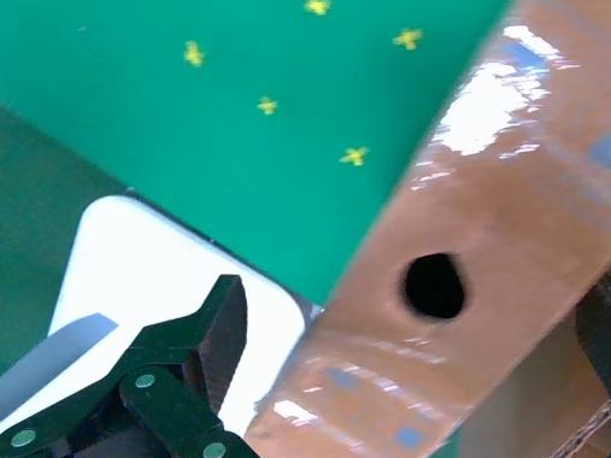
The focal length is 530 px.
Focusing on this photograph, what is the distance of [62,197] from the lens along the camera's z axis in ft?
1.65

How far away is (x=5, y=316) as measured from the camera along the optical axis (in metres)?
0.60

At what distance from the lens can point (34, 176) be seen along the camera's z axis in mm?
502

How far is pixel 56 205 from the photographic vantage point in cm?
50.7

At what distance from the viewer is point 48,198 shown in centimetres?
50.6
